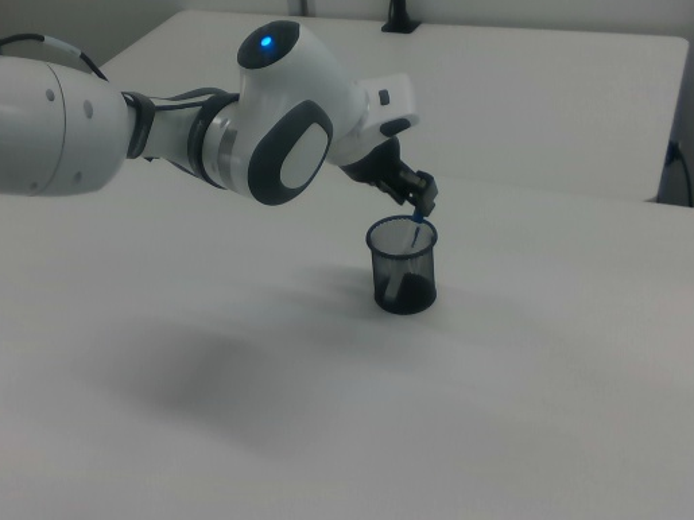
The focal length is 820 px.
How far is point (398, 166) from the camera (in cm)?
94.8
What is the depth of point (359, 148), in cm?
88.9
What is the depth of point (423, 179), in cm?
94.6
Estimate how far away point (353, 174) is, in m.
0.940
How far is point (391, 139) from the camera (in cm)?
93.2
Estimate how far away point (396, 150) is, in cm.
94.3
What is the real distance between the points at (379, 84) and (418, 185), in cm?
13.1
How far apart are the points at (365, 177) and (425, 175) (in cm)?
7.0
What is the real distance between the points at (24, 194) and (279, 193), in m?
0.259
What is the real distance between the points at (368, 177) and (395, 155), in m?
0.040
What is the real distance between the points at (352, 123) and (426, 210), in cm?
21.7
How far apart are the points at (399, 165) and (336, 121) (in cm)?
13.2
